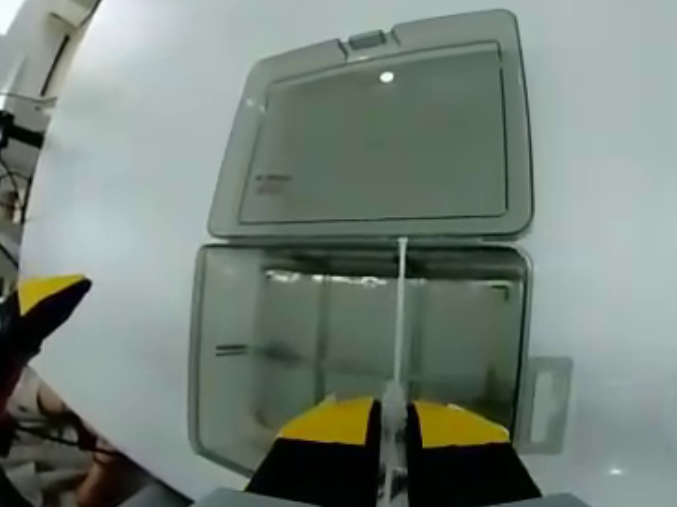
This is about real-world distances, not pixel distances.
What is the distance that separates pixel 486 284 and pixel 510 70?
0.322 ft

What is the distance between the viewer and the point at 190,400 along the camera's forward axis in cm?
18.9

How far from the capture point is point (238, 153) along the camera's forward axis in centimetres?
21.6

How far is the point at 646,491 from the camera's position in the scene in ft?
0.368

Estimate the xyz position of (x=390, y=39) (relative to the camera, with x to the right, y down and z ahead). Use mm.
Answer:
(24, -112, 182)

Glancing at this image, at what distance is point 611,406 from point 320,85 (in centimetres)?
22.0

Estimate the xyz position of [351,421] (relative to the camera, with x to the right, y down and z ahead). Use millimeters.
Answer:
(2, 44, 97)

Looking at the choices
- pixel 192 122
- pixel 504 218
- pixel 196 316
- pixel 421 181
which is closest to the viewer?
pixel 504 218

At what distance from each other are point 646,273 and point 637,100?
8.7 centimetres

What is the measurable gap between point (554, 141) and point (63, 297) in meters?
0.257

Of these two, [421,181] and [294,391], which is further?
[294,391]

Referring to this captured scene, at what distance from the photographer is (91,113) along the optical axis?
0.443 m

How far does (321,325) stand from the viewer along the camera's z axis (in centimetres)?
20.6

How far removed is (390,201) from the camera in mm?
169

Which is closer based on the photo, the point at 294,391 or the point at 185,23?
the point at 294,391

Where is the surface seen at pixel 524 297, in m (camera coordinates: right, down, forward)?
(0.061, 0.015, 0.119)

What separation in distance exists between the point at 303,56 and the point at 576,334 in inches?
8.12

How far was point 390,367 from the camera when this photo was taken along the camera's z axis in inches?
7.25

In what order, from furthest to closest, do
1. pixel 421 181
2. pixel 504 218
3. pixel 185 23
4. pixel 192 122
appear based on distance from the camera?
pixel 185 23
pixel 192 122
pixel 421 181
pixel 504 218

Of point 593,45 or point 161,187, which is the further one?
point 161,187

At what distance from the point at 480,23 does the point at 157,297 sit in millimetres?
288

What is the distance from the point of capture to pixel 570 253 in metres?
0.151

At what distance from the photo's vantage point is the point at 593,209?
147mm
